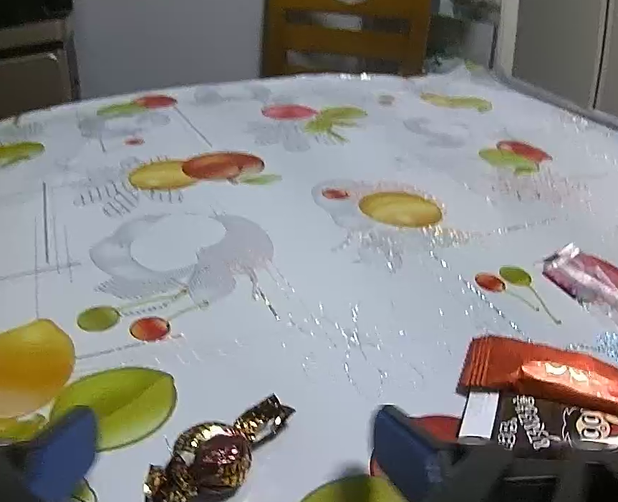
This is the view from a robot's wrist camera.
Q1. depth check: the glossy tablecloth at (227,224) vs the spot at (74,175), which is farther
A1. The spot at (74,175).

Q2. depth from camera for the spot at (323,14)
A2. 54.3 in.

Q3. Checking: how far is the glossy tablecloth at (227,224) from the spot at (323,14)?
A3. 48.9 in.

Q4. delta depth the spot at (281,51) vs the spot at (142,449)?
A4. 48.5 in.

